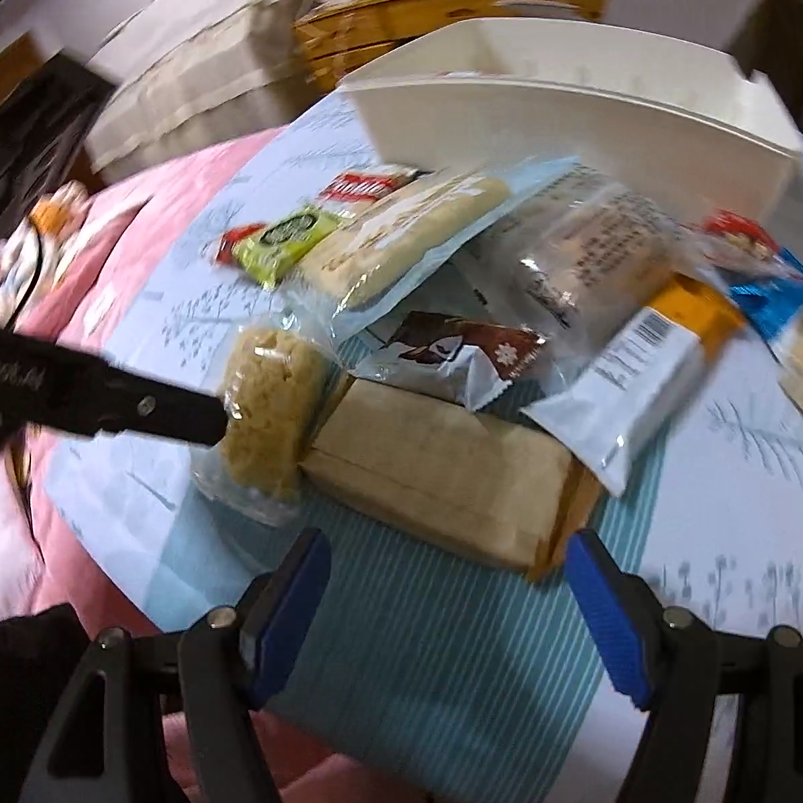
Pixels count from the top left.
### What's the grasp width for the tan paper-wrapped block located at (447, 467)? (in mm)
59

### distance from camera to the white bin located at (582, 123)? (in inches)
7.3

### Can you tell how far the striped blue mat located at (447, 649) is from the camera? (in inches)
6.1

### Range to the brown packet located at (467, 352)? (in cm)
18.0

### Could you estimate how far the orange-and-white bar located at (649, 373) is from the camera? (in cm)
16.8

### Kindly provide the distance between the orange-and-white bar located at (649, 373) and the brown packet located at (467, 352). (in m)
0.082

